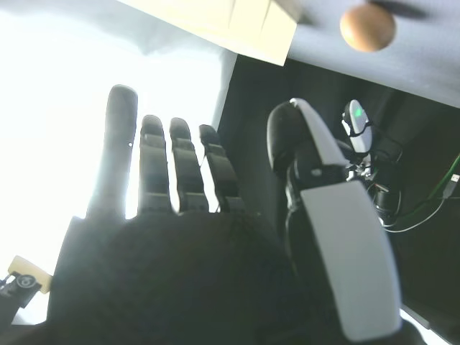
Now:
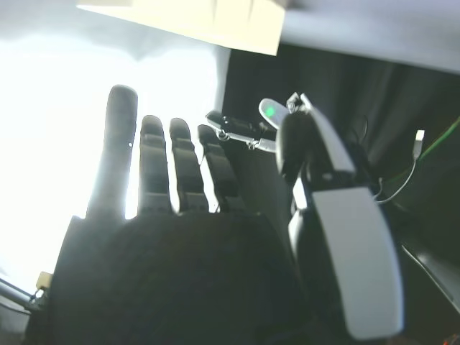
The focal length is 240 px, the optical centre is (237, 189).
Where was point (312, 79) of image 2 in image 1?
[313, 95]
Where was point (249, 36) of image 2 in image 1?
[260, 43]
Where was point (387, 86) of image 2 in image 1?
[385, 110]
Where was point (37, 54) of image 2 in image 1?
[43, 36]
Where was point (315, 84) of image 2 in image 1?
[315, 100]
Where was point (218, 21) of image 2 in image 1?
[233, 24]
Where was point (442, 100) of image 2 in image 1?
[435, 129]
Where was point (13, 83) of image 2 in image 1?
[14, 61]
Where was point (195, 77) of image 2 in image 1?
[199, 80]
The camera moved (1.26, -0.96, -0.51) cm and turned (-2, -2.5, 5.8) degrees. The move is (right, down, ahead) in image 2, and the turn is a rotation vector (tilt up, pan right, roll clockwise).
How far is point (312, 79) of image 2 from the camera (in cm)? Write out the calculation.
In image 1: (313, 95)
Lens distortion: small
Without the rotation = (313, 95) rotated by (2, 2.5, -5.8) degrees = (315, 76)
Shift in x = 315 - 312 = 3 px, too small to triangulate
Depth ≈ 105.8 cm
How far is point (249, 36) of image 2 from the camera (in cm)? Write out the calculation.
In image 1: (260, 43)
Lens distortion: small
Without the rotation = (260, 43) rotated by (2, 2.5, -5.8) degrees = (256, 29)
Shift in x = 256 - 249 = 7 px, too small to triangulate
Depth ≈ 42.6 cm
